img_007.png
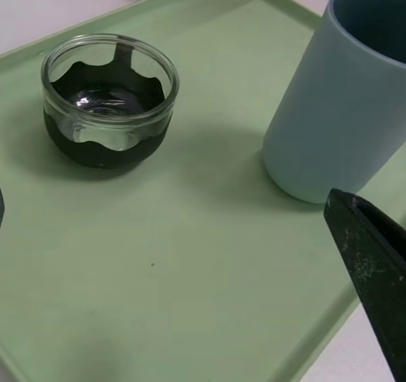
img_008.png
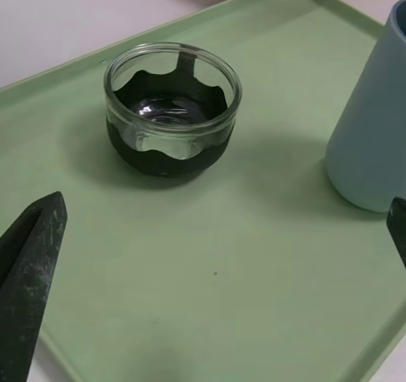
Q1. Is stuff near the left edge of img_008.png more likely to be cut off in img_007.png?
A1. yes

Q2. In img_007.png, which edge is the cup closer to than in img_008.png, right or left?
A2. left

